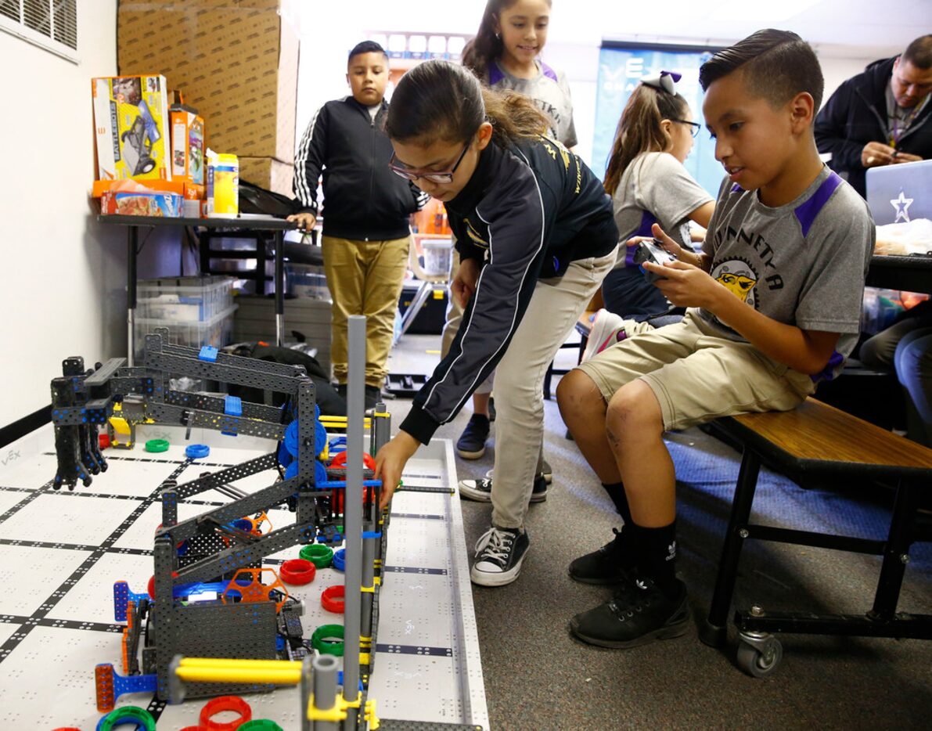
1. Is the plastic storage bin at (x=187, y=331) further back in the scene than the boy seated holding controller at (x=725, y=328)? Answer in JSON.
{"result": true}
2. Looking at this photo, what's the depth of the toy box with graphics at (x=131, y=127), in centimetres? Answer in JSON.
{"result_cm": 272.0}
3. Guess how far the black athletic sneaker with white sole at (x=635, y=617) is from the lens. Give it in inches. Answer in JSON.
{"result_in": 67.5}
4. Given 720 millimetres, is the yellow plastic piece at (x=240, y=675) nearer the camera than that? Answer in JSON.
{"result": false}
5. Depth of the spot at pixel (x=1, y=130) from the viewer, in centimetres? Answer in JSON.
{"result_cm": 221.3}
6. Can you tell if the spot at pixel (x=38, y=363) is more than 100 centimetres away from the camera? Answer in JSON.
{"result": true}
